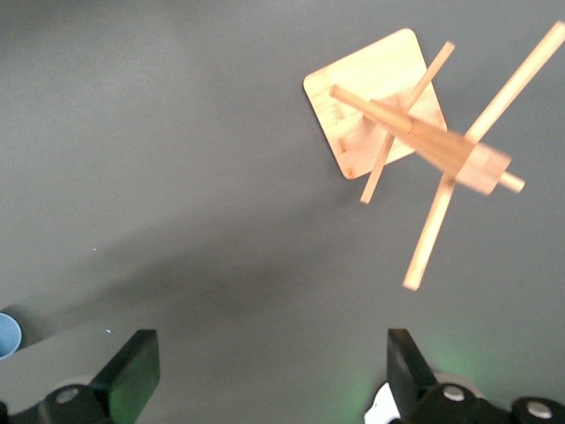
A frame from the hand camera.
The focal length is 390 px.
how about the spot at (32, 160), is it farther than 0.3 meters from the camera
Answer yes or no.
yes
